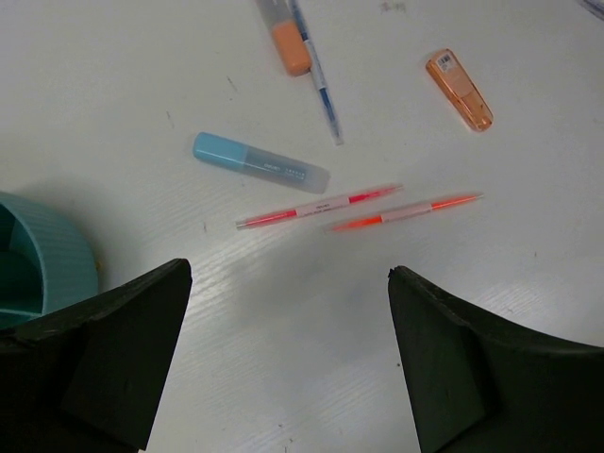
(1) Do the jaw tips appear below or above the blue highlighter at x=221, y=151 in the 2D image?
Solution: Below
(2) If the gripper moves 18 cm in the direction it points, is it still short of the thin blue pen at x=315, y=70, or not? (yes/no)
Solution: Yes
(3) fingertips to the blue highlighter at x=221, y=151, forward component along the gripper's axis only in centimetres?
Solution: Approximately 16.9 cm
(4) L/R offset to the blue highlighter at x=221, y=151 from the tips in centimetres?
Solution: 6.4 cm to the left
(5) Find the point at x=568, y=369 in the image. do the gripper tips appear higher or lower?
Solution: Higher
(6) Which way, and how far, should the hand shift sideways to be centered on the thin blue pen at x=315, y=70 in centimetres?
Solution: 1.6 cm to the right
